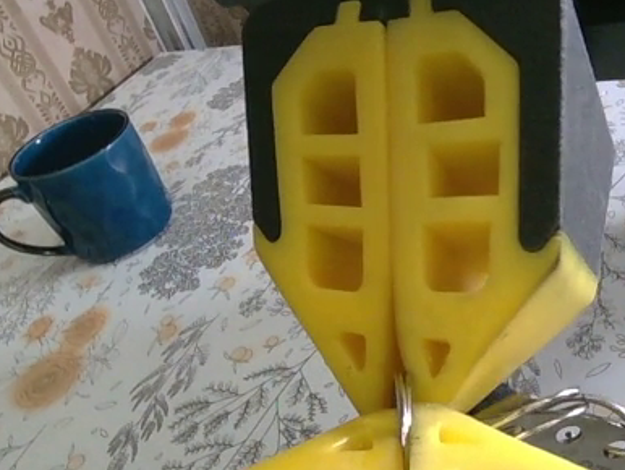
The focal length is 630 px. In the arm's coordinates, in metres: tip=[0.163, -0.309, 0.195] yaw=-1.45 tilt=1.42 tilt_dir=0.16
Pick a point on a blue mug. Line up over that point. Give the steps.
Blue mug: pixel (88, 187)
Spot straight below the gripper: below the image
Error right in the image: about -0.244 m
Error up in the image: about 0.303 m
Image right, in the arm's axes = (cos(yaw), sin(yaw)) = (cos(-1.45), sin(-1.45)) = (0.121, -0.993)
Image up, in the arm's axes = (-sin(yaw), cos(yaw)) = (0.993, 0.121)
Move = error right * image right + error up * image up = -0.244 * (0.121, -0.993) + 0.303 * (0.993, 0.121) = (0.271, 0.279) m
New position = tip + move = (0.163, -0.309) + (0.271, 0.279) = (0.434, -0.030) m
Distance to move = sqrt(0.271^2 + 0.279^2) = 0.389 m
Lined up to begin with (within 0.02 m)? 0.389 >= 0.02, so no
